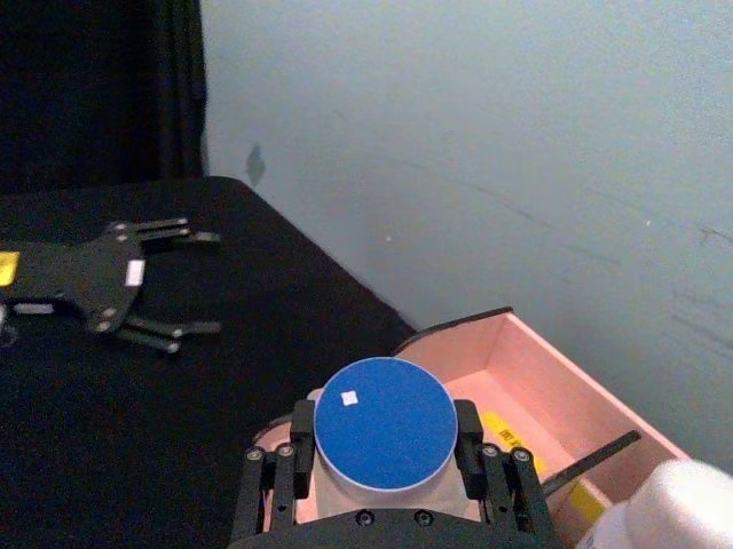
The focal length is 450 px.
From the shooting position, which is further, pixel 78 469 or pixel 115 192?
pixel 115 192

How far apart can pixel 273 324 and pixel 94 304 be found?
0.222 metres

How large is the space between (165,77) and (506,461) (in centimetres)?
87.2

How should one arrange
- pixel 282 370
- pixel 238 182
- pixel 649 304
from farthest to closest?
1. pixel 238 182
2. pixel 282 370
3. pixel 649 304

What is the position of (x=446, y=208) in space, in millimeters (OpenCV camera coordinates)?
(80, -65, 440)

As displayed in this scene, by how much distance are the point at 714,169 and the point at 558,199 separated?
100 mm

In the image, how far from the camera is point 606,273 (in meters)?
0.329

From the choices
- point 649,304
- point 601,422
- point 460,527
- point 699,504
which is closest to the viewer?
point 460,527

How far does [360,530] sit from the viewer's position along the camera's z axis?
10.0 centimetres

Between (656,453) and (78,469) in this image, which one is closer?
(656,453)

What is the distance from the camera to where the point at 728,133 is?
0.254 meters

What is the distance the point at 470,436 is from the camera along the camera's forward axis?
0.143 metres

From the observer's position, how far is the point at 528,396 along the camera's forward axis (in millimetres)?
311

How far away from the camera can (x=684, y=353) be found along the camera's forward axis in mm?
299

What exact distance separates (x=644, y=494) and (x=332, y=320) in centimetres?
37.6

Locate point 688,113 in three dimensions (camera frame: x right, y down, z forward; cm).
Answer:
(19.4, -9.6, 26.7)

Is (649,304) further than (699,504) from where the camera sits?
Yes

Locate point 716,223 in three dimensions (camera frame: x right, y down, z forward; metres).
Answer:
(0.212, -0.031, 0.268)

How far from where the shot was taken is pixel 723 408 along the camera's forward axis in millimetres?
288

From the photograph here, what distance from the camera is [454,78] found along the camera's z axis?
0.398m

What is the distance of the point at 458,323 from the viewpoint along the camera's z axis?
11.66 inches

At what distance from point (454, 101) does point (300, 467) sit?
35.9 cm

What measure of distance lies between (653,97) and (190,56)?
77.3cm
